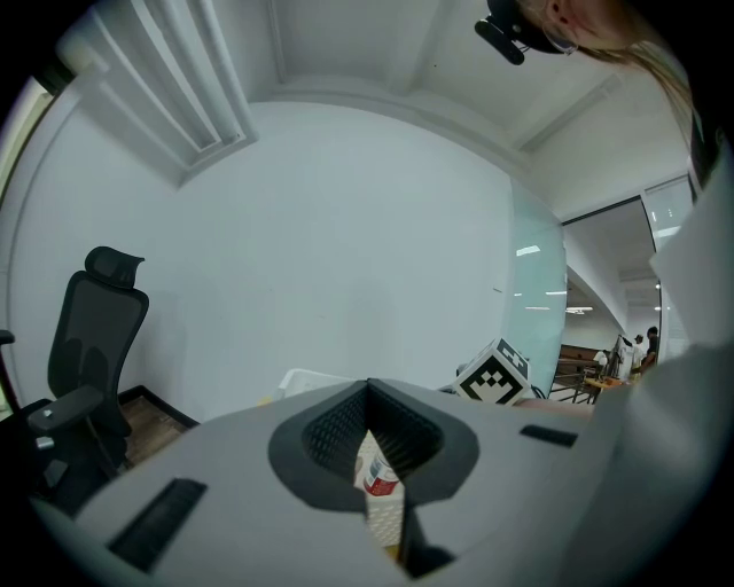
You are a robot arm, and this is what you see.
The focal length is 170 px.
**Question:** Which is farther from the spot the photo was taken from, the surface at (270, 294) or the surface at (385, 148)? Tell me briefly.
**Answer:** The surface at (385, 148) is further away.

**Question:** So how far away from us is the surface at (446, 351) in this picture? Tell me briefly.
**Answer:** The surface at (446, 351) sits about 94.5 cm away.

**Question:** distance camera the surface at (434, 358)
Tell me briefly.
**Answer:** About 93.0 cm from the camera.

